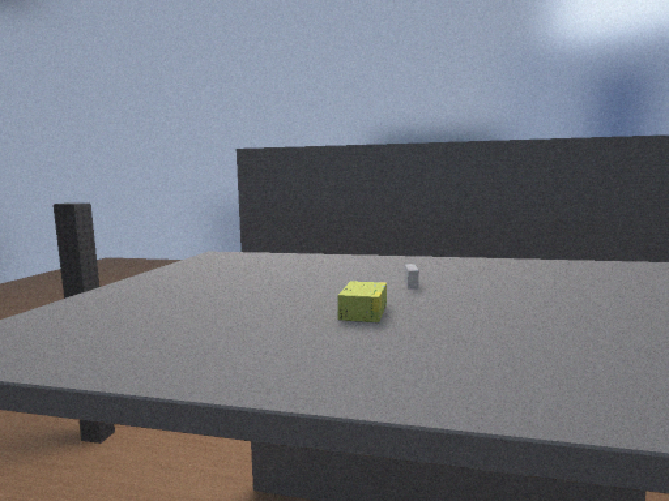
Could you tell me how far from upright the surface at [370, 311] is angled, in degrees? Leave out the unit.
0
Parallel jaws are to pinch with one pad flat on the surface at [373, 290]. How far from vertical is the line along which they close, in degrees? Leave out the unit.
1
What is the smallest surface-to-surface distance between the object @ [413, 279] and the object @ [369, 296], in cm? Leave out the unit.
10.2
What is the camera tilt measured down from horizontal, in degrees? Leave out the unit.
9
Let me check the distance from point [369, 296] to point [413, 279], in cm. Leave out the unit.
18.6
